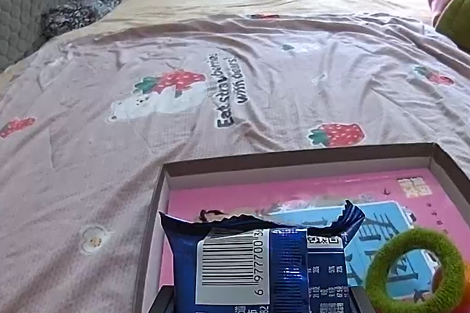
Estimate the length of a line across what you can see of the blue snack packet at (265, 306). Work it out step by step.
Physical span ≈ 5.0 cm
Endpoints: (175, 312), (349, 301)
Span in pixels = √((349 - 175)² + (312 - 301)²) = 174 px
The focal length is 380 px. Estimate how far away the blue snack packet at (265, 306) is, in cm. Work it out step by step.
Depth = focal length × physical span / span in pixels = 380 × 5.0 / 174 = 10.9 cm
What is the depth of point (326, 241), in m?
0.112
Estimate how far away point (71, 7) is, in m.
1.086
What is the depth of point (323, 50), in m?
0.679
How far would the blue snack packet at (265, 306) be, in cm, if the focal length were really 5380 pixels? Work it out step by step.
Depth = focal length × physical span / span in pixels = 5380 × 5.0 / 174 = 154.6 cm
